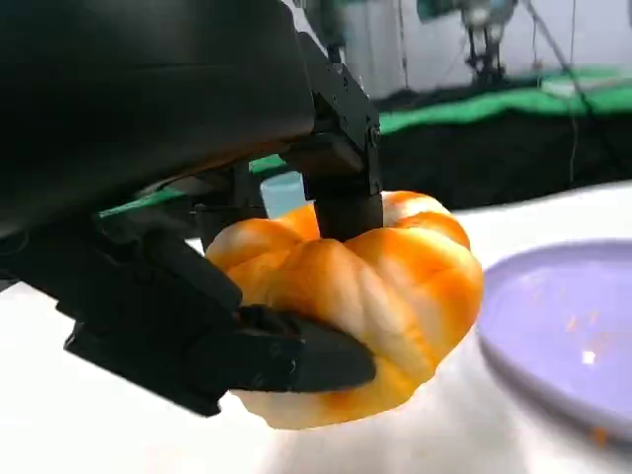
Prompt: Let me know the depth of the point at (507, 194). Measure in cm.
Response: 82.2 centimetres

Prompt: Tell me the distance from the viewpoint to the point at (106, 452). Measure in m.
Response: 0.227 metres

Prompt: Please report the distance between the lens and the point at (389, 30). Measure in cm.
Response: 164.2 centimetres

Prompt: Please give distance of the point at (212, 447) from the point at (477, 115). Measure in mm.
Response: 779 millimetres

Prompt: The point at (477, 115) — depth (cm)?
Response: 78.8 centimetres

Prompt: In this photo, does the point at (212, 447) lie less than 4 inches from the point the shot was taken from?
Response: no

